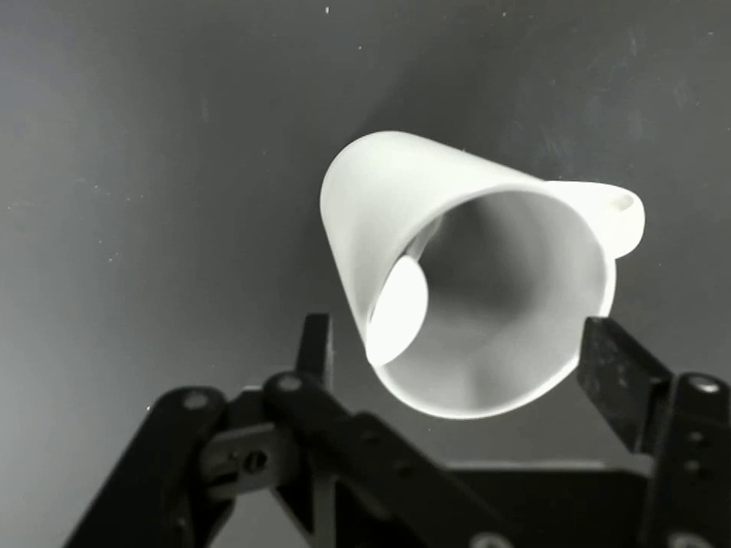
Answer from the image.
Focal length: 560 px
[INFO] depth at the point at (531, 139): 30.1 cm.
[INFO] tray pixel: Not in this picture.
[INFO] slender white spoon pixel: (400, 310)
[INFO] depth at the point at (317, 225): 29.0 cm.
